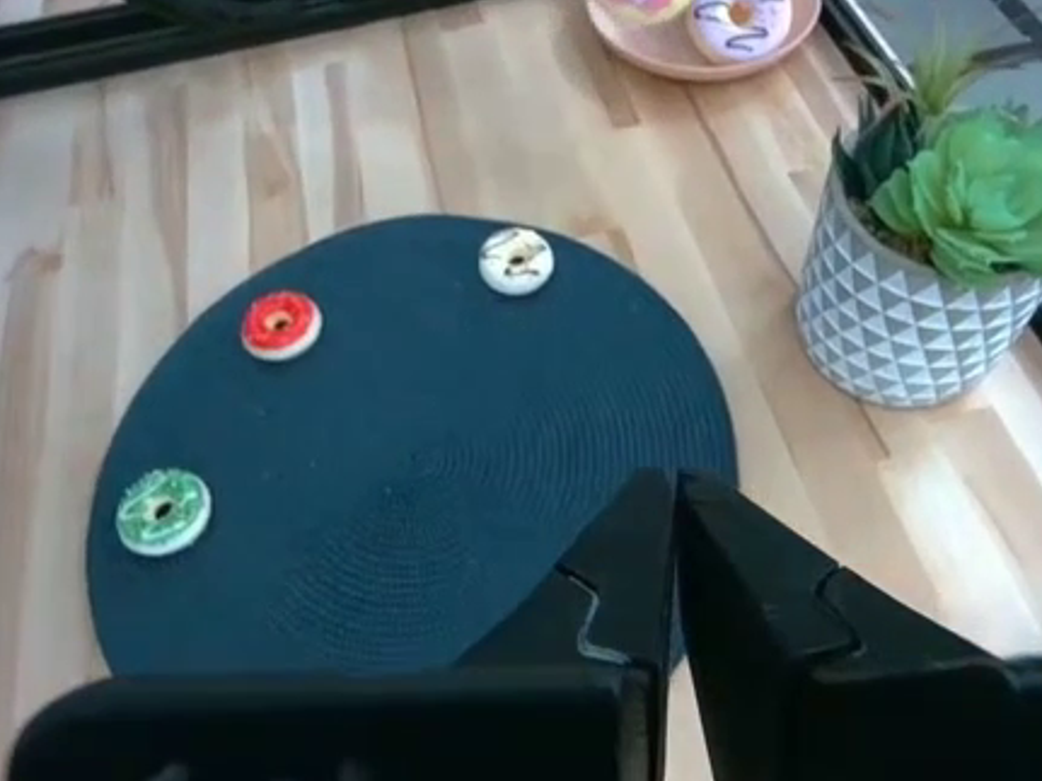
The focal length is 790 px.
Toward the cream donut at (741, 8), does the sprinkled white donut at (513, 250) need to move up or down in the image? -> up
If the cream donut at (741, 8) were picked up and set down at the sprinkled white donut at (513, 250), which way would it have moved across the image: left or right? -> left
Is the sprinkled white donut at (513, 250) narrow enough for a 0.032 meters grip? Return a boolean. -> False
